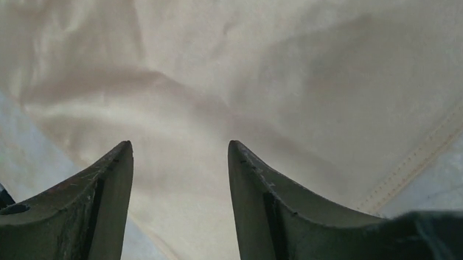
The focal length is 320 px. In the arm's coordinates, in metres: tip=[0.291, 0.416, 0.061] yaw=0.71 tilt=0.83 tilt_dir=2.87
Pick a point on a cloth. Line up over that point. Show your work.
Cloth: pixel (296, 38)
Going straight down, the gripper lands at: (220, 125)
Offset right in the image ≈ 0.040 m
Offset up in the image ≈ 0.050 m
Image right, in the arm's axes = (cos(yaw), sin(yaw)) = (cos(0.71), sin(0.71)) = (0.758, 0.652)
Image up, in the arm's axes = (-sin(yaw), cos(yaw)) = (-0.652, 0.758)
Move = offset right × image right + offset up × image up = 0.040 × (0.758, 0.652) + 0.050 × (-0.652, 0.758) = (-0.002, 0.064) m
Target = tip + move = (0.291, 0.416) + (-0.002, 0.064) = (0.289, 0.480) m
Distance to move = √((-0.002)² + 0.064²) = 0.064 m
Lined up before the move (within 0.02 m)? 0.064 ≥ 0.02, so no
